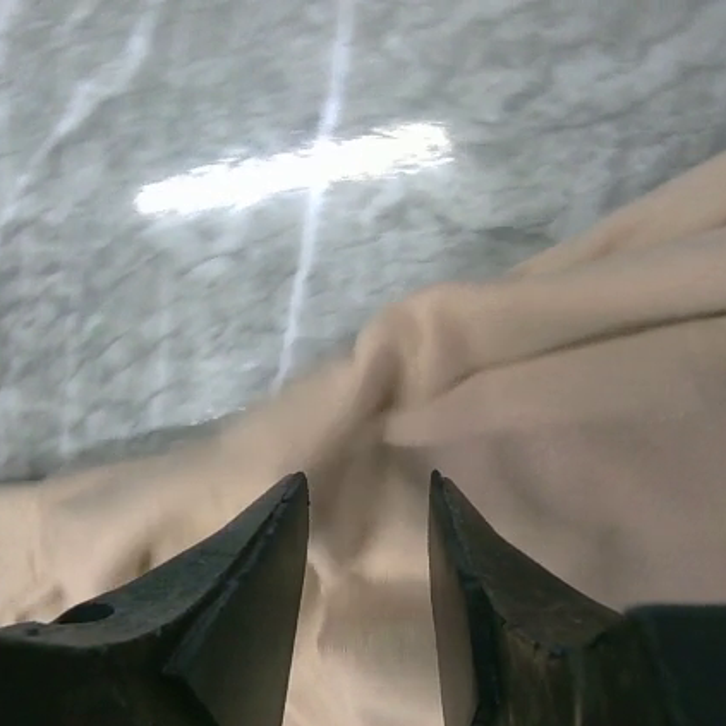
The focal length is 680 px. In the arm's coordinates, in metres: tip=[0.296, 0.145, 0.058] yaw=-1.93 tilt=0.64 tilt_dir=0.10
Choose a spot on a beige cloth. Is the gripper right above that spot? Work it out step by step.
Beige cloth: at (678, 407)
Going straight down, the gripper lands at: (412, 441)
Error right in the picture ≈ 0.065 m
Error up in the picture ≈ 0.015 m
Picture right, in the arm's axes = (cos(yaw), sin(yaw)) = (cos(-1.93), sin(-1.93)) = (-0.352, -0.936)
Picture up, in the arm's axes = (-sin(yaw), cos(yaw)) = (0.936, -0.352)
Move = error right * picture right + error up * picture up = 0.065 * (-0.352, -0.936) + 0.015 * (0.936, -0.352) = (-0.009, -0.066) m
Goal = tip + move = (0.296, 0.145) + (-0.009, -0.066) = (0.287, 0.079) m
Distance to move = sqrt((-0.009)^2 + (-0.066)^2) = 0.067 m
Lined up (within 0.02 m)? 0.067 >= 0.02, so no
